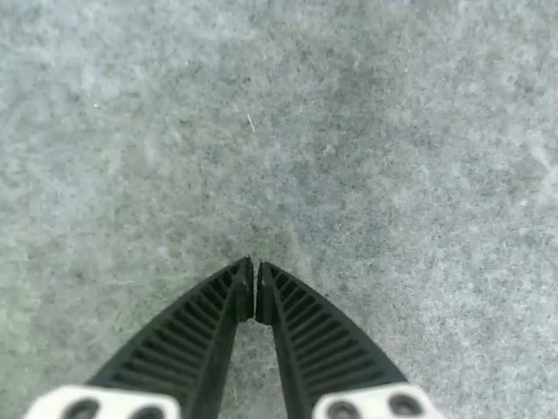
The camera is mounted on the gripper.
**Question:** Tell me the distance from the viewpoint to the spot at <158, 79>.
**Answer:** around 126 mm

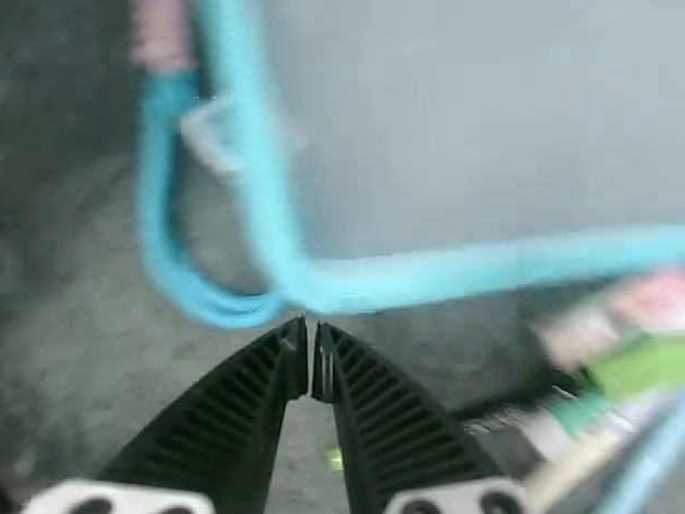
**Question:** Tell me the distance from the viewpoint to the spot at <650, 166>.
**Answer:** around 180 mm

